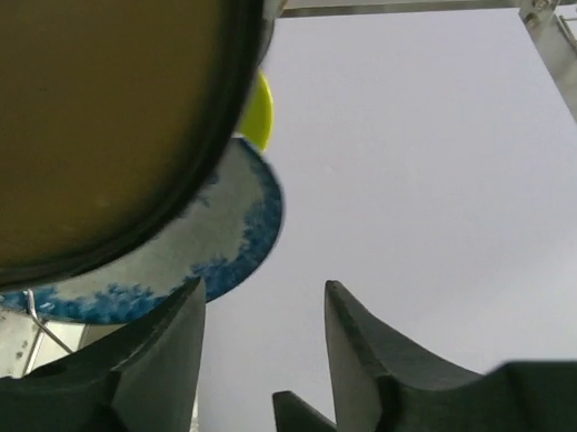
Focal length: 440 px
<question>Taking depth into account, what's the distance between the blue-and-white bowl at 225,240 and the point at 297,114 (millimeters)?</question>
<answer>498</answer>
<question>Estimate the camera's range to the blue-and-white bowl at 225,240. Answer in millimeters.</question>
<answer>187</answer>
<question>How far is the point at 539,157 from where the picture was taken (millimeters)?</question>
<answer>645</answer>
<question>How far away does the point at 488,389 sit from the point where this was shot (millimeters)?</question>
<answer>38</answer>
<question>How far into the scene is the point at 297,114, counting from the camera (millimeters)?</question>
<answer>657</answer>
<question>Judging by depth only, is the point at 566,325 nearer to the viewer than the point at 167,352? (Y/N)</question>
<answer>N.</answer>
